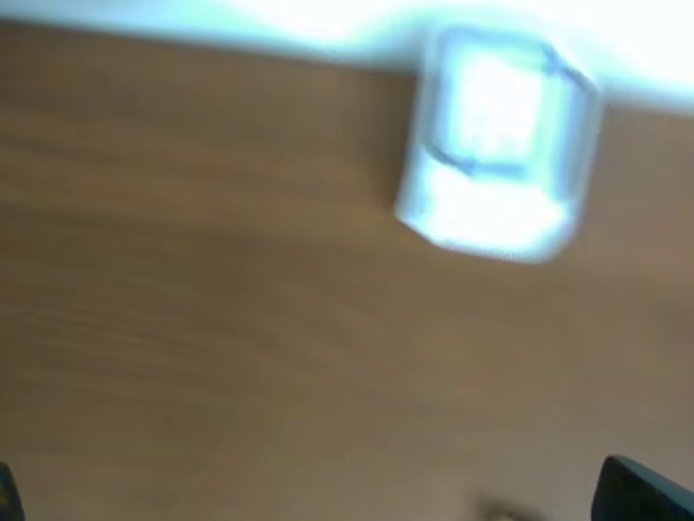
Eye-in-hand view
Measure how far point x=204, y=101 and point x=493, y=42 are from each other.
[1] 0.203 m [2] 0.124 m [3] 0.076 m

[1]

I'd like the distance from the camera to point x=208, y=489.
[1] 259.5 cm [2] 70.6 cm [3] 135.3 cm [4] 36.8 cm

[4]

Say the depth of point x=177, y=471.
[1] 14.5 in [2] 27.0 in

[1]

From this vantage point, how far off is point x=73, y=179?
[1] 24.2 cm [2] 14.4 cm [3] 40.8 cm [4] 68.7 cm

[3]

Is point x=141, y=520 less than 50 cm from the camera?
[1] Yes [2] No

[1]

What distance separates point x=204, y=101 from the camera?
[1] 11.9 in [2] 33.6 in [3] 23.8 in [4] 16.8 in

[4]

